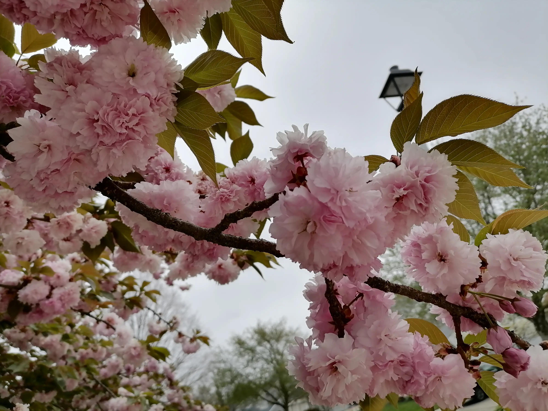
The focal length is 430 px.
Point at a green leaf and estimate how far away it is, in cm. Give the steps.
Position in the image: (463, 117)
Edge pixels: (417, 130), (530, 106)
Size in pixels = sqrt((530 - 417)^2 + (130 - 106)^2) = 116 px
True size: about 7.2 cm
Distance = focal length * true size / size in pixels = 430 * 7.2 / 116 = 26.7 cm
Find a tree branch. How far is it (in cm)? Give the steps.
Position in the image: (180, 223)
Edge pixels: (93, 187), (282, 256)
Size in pixels = sqrt((282 - 93)^2 + (256 - 187)^2) = 201 px
True size: about 15.3 cm
Distance = focal length * true size / size in pixels = 430 * 15.3 / 201 = 32.7 cm
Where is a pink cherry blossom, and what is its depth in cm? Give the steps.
Position in the image: (440, 258)
Edge pixels: (407, 237), (475, 280)
Size in pixels = sqrt((475 - 407)^2 + (280 - 237)^2) = 80 px
True size: about 5.8 cm
Distance = focal length * true size / size in pixels = 430 * 5.8 / 80 = 31.2 cm
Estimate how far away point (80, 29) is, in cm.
26.6
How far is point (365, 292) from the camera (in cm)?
30.3
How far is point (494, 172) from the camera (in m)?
0.287
